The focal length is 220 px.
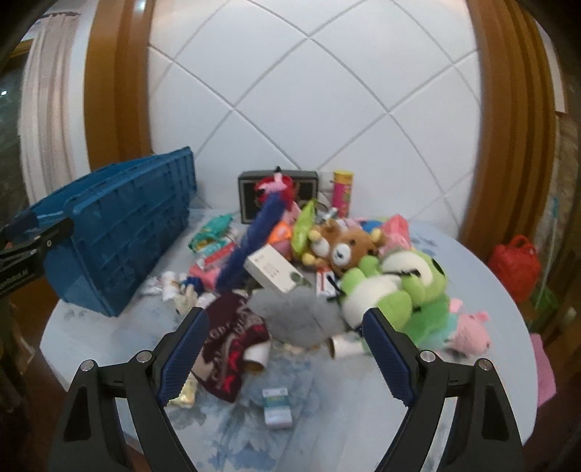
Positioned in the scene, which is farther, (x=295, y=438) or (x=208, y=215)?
(x=208, y=215)

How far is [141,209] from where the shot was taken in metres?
0.449

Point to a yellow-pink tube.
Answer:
(343, 191)

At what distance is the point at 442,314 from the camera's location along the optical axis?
313mm

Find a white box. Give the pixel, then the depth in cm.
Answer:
[272,272], 46.9 cm

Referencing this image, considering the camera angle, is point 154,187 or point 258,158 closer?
point 154,187

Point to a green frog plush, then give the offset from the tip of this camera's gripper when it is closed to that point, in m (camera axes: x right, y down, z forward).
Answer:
(395, 286), offset (0.170, 0.025, 0.190)

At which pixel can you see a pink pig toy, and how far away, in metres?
(468, 326), 0.288 metres

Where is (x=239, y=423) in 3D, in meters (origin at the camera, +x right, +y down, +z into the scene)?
(-0.071, 0.267, 0.256)

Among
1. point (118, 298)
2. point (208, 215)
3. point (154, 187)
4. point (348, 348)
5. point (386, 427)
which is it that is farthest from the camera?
point (208, 215)

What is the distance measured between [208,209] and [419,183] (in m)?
0.935

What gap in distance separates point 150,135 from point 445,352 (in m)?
1.338

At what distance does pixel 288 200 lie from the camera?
0.634m

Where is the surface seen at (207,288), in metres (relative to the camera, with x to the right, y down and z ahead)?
(-0.182, 0.095, 0.488)

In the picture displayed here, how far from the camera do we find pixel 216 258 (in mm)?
499

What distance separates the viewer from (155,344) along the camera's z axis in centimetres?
37.2

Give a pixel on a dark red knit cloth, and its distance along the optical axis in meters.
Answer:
(232, 337), 0.345 meters

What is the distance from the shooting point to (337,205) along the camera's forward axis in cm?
74.9

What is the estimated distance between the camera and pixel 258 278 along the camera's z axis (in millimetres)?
473

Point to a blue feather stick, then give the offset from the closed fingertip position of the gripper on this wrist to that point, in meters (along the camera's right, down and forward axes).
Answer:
[251, 247], offset (-0.082, -0.037, 0.374)

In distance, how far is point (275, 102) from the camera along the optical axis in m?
0.724

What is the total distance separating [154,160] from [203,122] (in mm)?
412

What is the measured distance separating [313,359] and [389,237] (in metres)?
0.310
